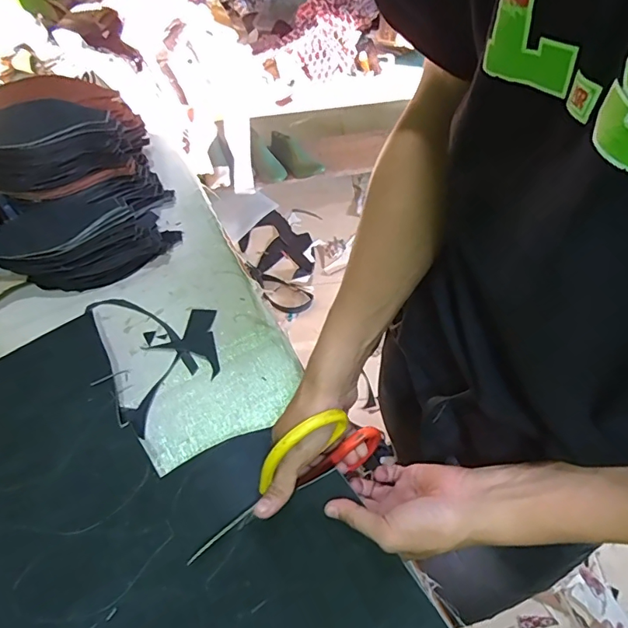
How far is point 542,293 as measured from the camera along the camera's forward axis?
11.24 inches

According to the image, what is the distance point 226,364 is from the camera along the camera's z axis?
2.051 ft

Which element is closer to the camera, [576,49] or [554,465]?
[576,49]

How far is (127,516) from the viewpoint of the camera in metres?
0.50

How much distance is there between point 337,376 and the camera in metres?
0.42

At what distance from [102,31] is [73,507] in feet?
3.50

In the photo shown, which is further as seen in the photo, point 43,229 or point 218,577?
point 43,229

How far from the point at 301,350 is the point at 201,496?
1.46 m

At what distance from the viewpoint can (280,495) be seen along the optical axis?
42.2 cm

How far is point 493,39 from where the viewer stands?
0.761ft

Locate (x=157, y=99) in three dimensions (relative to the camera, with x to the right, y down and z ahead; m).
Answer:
(-0.328, -0.451, 1.024)

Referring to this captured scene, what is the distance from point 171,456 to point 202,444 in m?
0.04

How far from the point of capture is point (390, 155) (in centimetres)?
38.9

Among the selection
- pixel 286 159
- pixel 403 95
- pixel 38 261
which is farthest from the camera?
pixel 286 159

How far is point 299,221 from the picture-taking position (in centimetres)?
164.3

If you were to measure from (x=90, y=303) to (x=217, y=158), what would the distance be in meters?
0.81

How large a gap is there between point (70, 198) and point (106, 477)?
1.215 ft

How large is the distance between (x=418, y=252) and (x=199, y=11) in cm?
100.0

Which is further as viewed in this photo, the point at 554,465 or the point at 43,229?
the point at 43,229

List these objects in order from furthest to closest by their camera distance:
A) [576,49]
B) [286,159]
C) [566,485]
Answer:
[286,159]
[566,485]
[576,49]

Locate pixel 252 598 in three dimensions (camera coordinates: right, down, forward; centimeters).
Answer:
(-5.8, 26.6, 45.8)

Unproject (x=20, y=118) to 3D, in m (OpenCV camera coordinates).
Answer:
(-0.355, -0.236, 0.591)

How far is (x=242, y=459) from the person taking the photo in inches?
19.61
